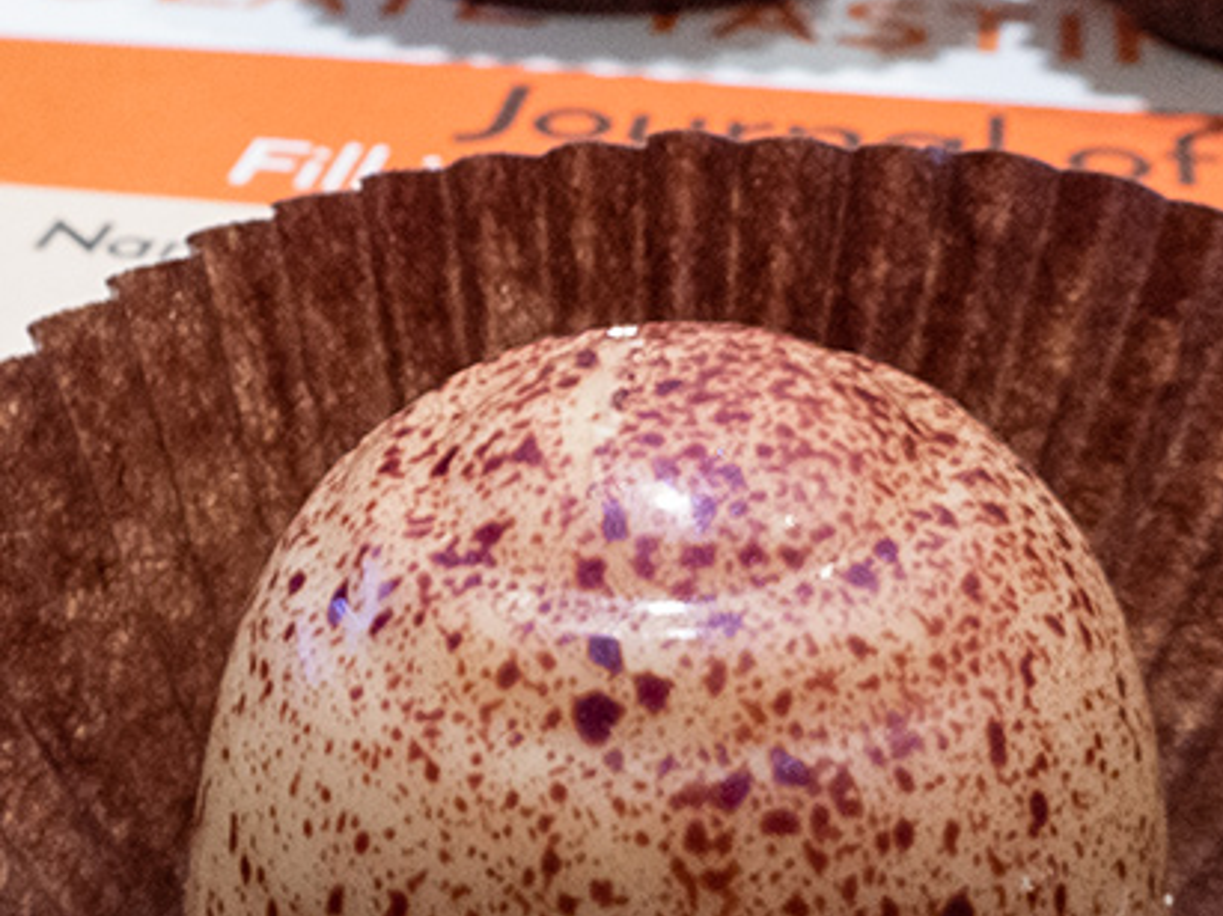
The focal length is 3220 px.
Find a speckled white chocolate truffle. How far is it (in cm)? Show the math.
Position in the image: (679, 771)
Endpoints: (206, 798), (1153, 744)
Apparent span = √((1153 − 206)² + (798 − 744)²) = 949 px
Actual span ≈ 3.3 cm
Depth = focal length × actual span ÷ apparent span = 3220 × 3.3 ÷ 949 = 11.2 cm
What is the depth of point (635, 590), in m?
0.114
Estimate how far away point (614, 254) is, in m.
0.136
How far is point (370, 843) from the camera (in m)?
0.114
